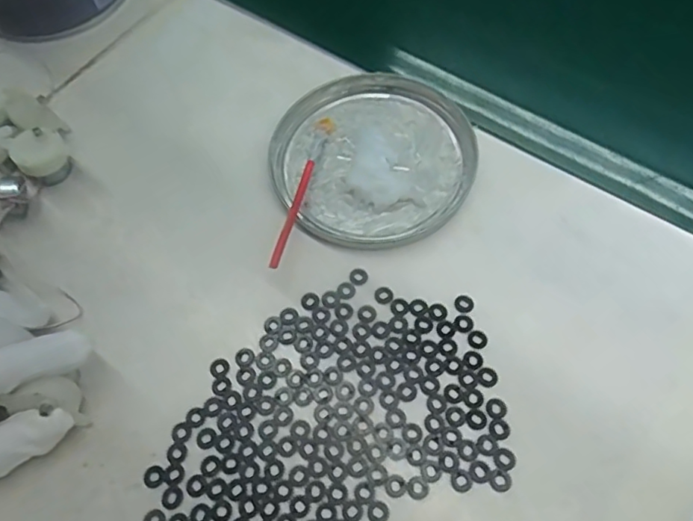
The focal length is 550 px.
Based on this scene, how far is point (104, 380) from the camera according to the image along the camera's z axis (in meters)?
0.301

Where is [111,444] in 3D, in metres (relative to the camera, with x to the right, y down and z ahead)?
(-0.122, 0.095, 0.284)

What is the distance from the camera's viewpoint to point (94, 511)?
0.268 m

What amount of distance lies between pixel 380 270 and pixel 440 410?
8.7 centimetres

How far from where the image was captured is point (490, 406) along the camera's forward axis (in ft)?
0.935

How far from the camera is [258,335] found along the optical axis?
0.308 meters

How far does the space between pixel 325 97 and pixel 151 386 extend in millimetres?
220

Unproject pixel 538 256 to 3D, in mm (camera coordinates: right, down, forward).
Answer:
(114, -2, 324)

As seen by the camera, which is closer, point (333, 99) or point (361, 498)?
point (361, 498)

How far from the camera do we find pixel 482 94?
1.280ft

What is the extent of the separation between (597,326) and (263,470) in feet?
0.640

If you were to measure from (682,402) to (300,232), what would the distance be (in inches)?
8.87

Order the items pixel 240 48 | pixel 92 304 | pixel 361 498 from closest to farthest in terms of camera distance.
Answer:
pixel 361 498 → pixel 92 304 → pixel 240 48

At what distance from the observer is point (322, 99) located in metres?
0.382

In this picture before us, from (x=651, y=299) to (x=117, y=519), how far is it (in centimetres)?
30.5

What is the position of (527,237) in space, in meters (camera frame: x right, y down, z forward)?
(0.108, -0.014, 0.329)

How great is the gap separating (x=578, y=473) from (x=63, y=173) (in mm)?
353

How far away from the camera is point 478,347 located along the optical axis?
30.0 centimetres

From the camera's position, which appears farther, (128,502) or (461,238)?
(461,238)

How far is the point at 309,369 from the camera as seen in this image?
0.977 ft

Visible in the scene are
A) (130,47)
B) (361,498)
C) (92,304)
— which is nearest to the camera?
(361,498)

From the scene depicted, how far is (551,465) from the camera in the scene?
270mm
